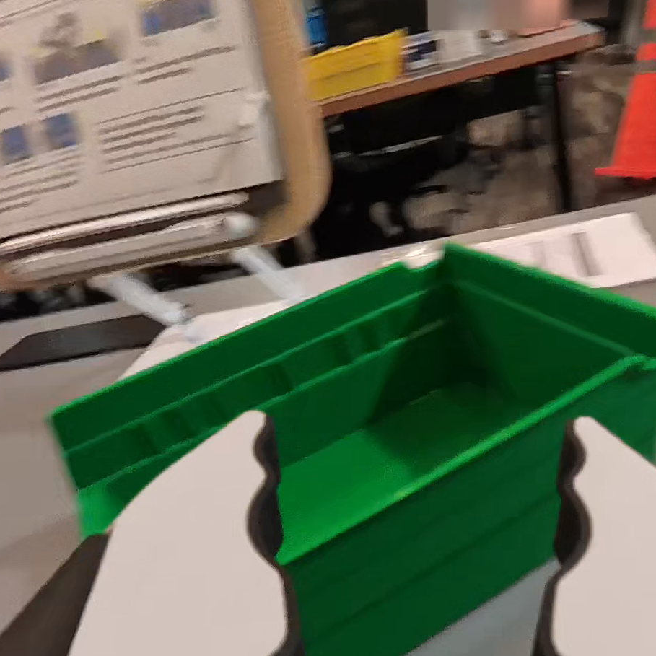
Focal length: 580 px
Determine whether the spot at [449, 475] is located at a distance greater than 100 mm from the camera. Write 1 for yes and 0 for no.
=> 1
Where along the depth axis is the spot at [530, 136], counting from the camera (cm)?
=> 420.9 cm.
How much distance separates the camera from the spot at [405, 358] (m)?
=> 0.424 m.
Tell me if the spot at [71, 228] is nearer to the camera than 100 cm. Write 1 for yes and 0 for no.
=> 1
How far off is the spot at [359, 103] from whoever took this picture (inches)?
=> 69.5 in.
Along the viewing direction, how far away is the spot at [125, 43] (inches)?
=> 19.9 in.
